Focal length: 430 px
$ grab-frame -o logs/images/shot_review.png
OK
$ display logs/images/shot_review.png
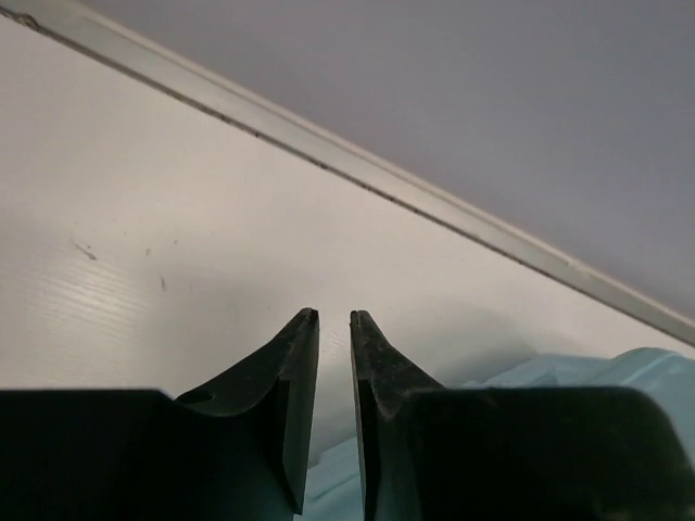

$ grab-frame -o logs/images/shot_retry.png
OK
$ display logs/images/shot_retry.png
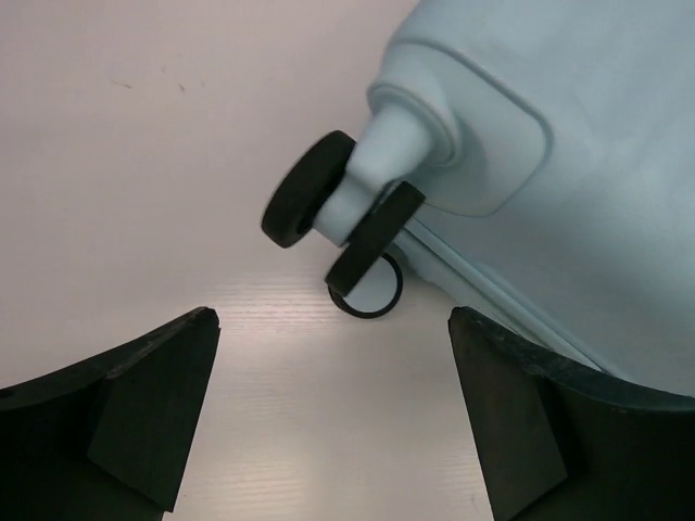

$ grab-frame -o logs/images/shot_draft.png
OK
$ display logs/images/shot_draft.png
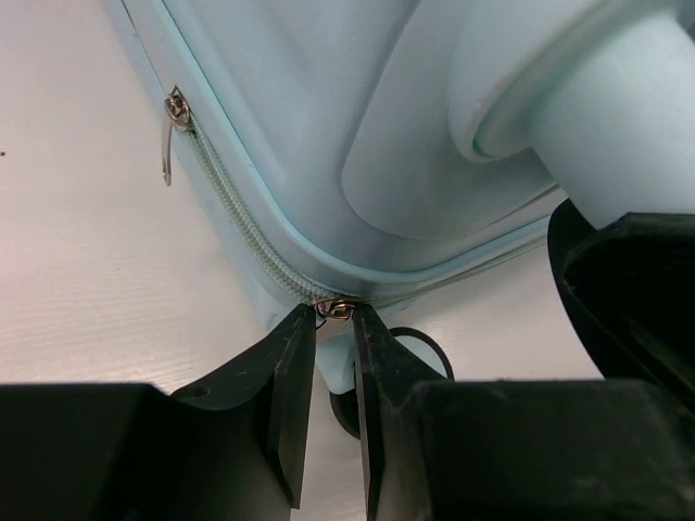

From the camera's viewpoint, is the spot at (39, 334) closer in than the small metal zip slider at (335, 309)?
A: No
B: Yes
A: No
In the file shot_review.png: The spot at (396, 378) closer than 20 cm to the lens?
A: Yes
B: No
A: Yes
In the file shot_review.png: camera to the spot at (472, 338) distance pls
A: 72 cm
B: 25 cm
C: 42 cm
C: 42 cm
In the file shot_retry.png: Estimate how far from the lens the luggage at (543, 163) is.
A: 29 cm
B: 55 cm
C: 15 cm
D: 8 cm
C: 15 cm
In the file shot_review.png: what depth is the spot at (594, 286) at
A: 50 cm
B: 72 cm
A: 50 cm
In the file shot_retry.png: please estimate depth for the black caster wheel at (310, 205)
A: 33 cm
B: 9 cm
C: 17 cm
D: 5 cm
C: 17 cm
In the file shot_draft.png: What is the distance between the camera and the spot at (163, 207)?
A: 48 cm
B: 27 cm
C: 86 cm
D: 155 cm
B: 27 cm
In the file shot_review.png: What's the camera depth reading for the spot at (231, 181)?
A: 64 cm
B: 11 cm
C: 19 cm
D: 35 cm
D: 35 cm
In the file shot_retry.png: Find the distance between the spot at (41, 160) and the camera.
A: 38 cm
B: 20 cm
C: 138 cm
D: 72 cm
A: 38 cm
